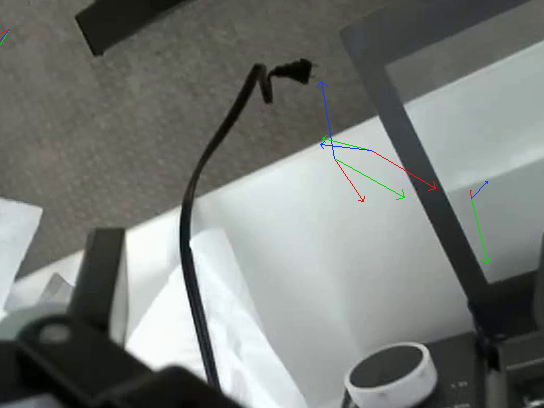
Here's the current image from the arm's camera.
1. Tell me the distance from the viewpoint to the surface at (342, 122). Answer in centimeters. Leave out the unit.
121.4
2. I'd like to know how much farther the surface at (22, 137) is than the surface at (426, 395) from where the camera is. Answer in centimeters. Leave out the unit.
98.1
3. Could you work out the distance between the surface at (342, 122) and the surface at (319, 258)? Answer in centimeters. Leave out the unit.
77.4
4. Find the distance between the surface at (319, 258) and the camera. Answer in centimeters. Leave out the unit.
46.1
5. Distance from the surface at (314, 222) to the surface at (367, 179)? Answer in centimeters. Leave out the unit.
4.1
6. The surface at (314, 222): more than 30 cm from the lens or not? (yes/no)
yes
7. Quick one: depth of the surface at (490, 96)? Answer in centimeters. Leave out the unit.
41.0
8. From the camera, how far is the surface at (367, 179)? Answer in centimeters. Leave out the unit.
43.9
